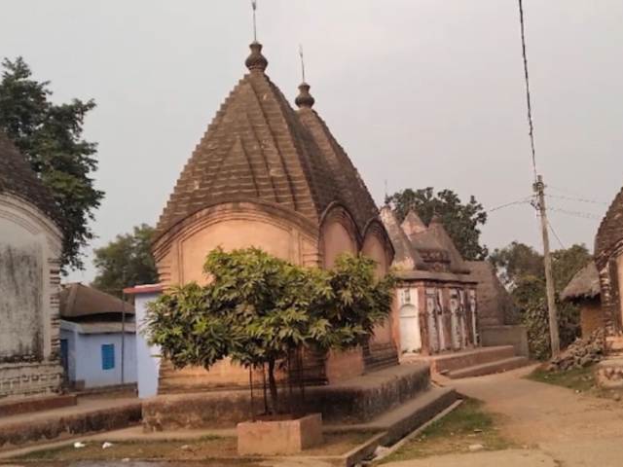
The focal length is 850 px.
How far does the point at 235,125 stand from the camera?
15021mm

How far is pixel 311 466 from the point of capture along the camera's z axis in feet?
33.1

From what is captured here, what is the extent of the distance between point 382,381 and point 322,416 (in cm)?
175

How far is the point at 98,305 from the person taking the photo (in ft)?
84.1

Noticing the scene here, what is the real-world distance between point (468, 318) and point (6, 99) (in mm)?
19111

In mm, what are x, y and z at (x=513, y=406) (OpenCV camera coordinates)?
(4179, 3575, 17534)

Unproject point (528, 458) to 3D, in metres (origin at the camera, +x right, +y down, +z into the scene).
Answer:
(2.50, 2.60, 9.77)

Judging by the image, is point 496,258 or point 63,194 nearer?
point 63,194

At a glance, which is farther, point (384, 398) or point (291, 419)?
point (384, 398)

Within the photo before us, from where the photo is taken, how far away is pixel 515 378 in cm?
2532

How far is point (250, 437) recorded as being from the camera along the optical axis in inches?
425

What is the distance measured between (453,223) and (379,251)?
40.7m

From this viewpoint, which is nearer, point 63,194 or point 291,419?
point 291,419

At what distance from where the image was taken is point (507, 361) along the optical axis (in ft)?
108

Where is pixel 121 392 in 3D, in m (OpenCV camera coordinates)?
(-4.93, 4.12, 21.85)

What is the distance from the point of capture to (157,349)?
2064 centimetres

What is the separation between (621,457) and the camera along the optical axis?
965 cm

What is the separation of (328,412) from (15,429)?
4862mm

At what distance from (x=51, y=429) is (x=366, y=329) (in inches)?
233

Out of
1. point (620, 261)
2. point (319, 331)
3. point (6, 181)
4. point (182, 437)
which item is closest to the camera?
point (319, 331)

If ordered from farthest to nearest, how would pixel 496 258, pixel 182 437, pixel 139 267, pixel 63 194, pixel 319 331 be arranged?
pixel 496 258 > pixel 139 267 > pixel 63 194 > pixel 182 437 > pixel 319 331

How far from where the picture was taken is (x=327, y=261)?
1396cm

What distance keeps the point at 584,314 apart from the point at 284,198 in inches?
660
